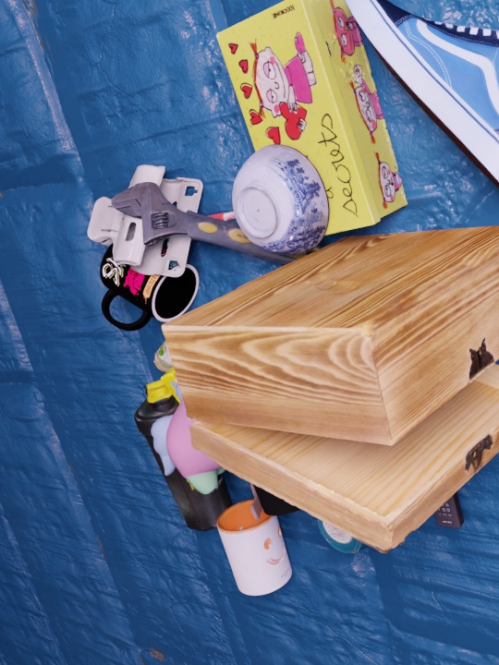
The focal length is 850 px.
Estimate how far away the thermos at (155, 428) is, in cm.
119.8
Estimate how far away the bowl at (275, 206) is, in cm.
83.6
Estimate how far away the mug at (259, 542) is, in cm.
117.7
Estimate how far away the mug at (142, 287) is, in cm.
109.2
